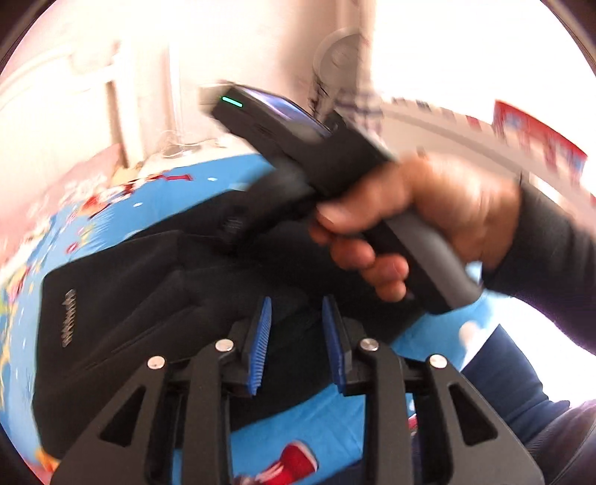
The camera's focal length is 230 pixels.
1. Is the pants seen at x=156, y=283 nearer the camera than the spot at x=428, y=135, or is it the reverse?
the pants seen at x=156, y=283
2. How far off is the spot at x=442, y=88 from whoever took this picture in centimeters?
roughly 39.6 cm
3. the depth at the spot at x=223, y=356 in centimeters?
roughly 6.9 cm
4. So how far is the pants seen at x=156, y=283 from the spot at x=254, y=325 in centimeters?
roughly 12.0 cm
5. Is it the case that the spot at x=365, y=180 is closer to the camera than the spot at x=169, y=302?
yes
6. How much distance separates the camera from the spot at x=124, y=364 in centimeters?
roughly 9.8 cm
